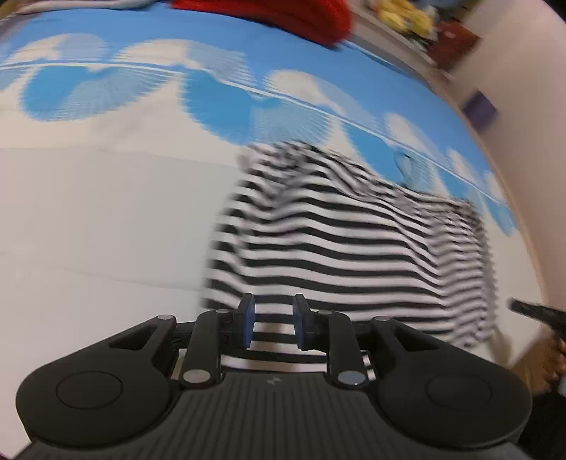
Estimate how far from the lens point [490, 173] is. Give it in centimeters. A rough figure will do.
82 centimeters, roughly.
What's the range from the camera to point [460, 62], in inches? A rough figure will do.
It's roughly 41 inches from the lens.
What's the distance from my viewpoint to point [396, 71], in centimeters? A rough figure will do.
90 centimeters from the camera.
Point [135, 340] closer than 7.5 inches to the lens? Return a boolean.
True
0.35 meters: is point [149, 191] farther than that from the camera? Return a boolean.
False
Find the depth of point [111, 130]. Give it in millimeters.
About 250 millimeters.
